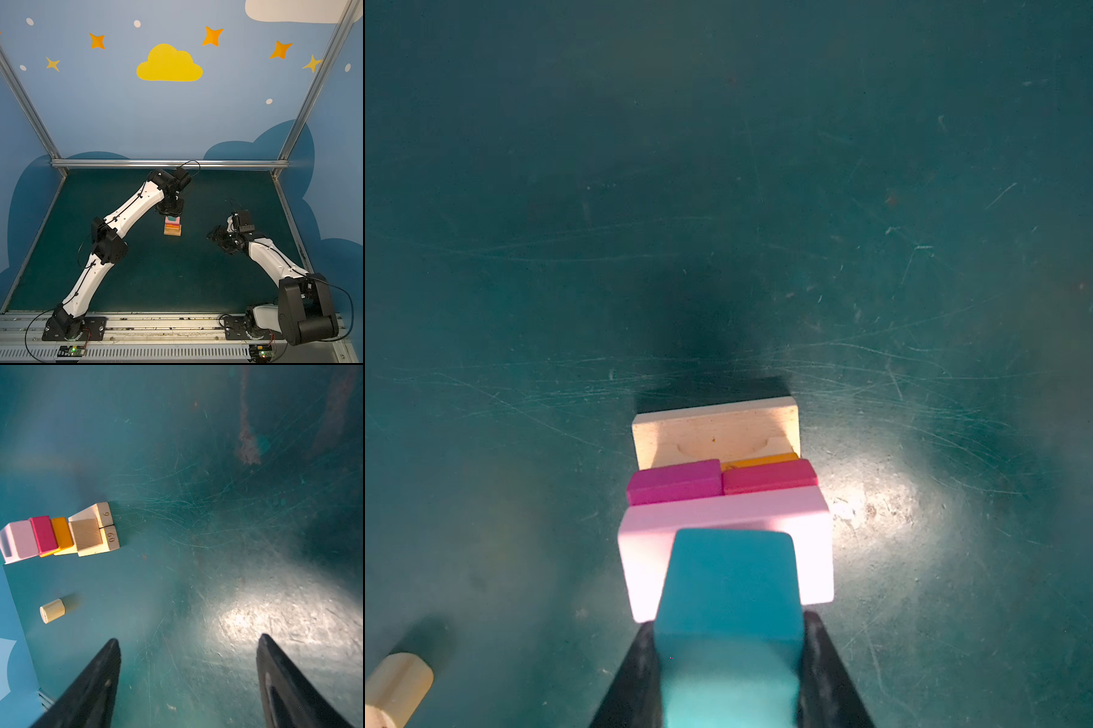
Prompt: How much left-right adjustment before the fingers are lined up with the tan cylinder seen at x=386, y=692 in millimetres?
Response: Left: 174 mm

Prompt: How much left-right adjustment before the fingers are lined up with the magenta cube seen at x=674, y=483 in millimetres?
Response: Left: 14 mm

Prompt: How deep is the magenta cube seen at x=674, y=483 relative to the fingertips, in the gripper's pointing direction in millimetres?
Response: 42 mm

Prompt: How far past the fingertips, in the pointing direction, is the tan cylinder seen at x=386, y=692 in millimetres?
Response: 66 mm

Prompt: What's the gripper-frame vertical offset between the gripper's line and the tan cylinder seen at x=386, y=692 in millimetres?
Response: Down: 134 mm

